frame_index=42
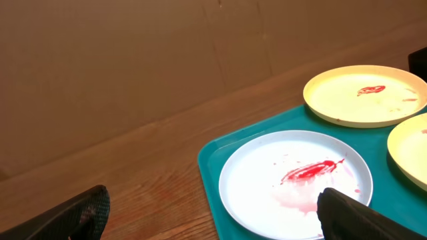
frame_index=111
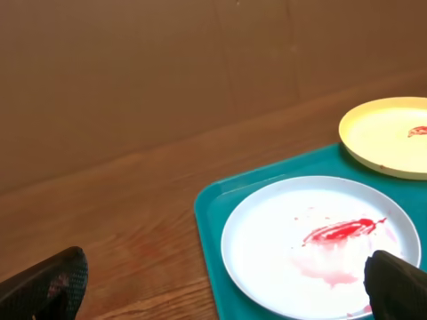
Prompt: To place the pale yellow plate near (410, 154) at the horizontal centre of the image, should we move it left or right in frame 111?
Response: Left

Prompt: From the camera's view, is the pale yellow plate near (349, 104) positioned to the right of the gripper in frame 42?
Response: Yes

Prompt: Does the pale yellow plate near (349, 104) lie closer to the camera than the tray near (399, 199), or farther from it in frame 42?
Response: Farther

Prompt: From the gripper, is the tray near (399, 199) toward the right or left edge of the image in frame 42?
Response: Right

